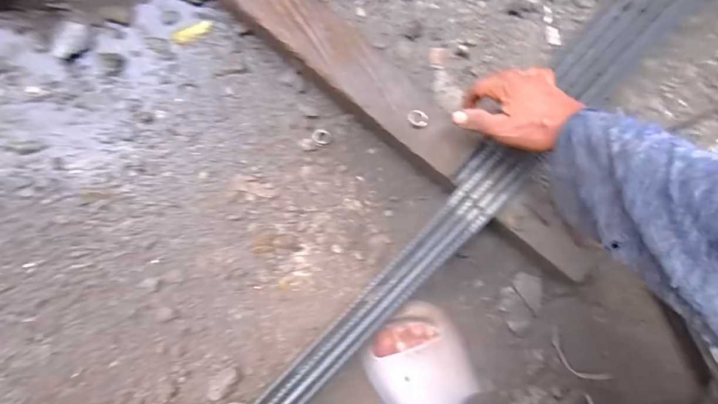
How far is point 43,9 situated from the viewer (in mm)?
459

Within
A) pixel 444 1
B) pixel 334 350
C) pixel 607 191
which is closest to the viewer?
pixel 607 191

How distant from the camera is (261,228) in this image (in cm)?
49.4

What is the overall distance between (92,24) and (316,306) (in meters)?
0.457

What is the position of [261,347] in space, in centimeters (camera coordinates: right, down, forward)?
(-12.5, 18.7, 47.9)

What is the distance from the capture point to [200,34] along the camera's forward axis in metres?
0.495

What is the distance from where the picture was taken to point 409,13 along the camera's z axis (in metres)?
0.540

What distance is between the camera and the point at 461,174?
46.2 centimetres

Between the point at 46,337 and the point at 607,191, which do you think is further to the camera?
the point at 46,337

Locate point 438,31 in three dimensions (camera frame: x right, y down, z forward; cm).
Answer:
(11.6, -24.9, 54.4)

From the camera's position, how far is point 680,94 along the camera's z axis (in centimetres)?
58.7

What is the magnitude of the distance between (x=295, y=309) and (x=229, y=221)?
14.5 centimetres

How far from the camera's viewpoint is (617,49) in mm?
509

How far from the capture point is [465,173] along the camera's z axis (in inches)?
18.18

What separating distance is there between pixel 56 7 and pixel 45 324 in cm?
39.0

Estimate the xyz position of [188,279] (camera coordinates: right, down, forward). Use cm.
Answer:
(-22.1, 10.0, 48.3)

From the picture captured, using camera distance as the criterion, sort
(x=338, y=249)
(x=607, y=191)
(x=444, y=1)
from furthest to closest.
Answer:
(x=444, y=1) > (x=338, y=249) > (x=607, y=191)

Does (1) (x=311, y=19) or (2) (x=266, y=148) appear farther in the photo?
(2) (x=266, y=148)

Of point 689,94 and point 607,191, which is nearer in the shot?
point 607,191

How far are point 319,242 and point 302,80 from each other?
22.1cm

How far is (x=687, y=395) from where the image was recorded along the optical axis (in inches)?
21.18

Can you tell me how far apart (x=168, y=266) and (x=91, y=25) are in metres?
0.319

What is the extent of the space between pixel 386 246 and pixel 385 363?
0.465ft
